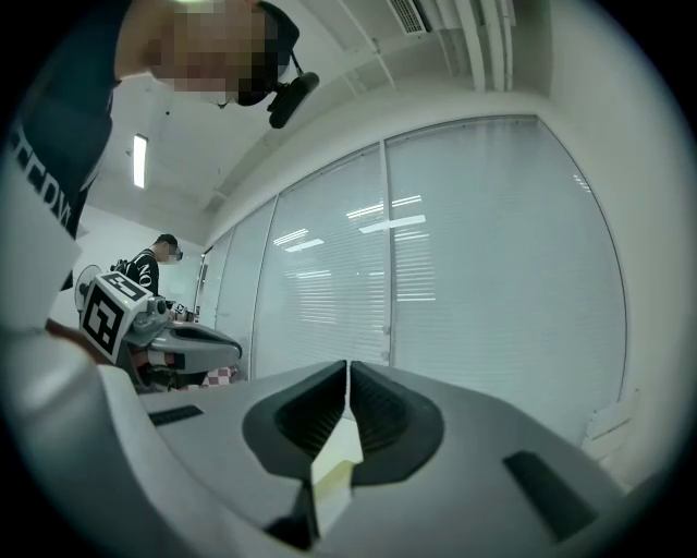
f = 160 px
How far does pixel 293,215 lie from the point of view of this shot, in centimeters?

~118.3 centimeters.

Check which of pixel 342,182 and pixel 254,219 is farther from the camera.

Pixel 254,219.

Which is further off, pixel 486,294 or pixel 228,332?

Pixel 228,332.

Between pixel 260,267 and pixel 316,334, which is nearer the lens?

Pixel 316,334.

